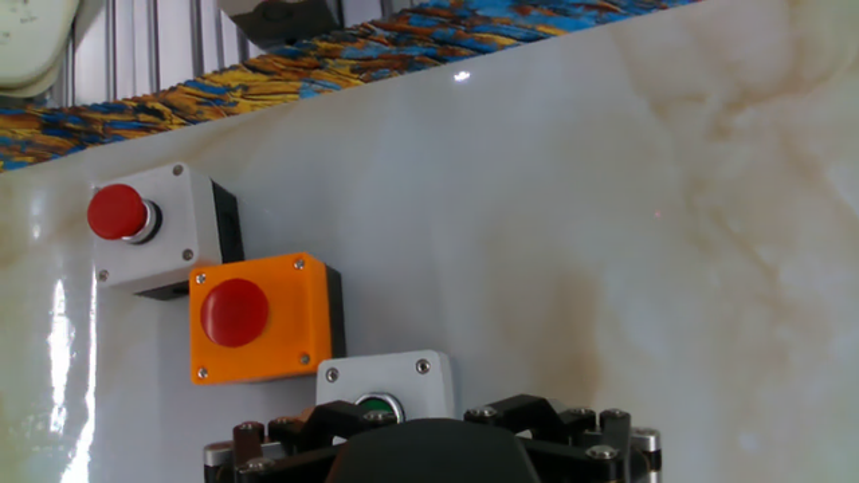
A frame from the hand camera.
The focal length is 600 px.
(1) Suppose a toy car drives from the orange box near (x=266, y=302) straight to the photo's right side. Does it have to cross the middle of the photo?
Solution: yes
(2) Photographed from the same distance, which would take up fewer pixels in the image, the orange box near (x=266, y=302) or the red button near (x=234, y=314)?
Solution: the red button
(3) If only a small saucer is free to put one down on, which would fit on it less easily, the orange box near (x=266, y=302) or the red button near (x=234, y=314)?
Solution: the orange box
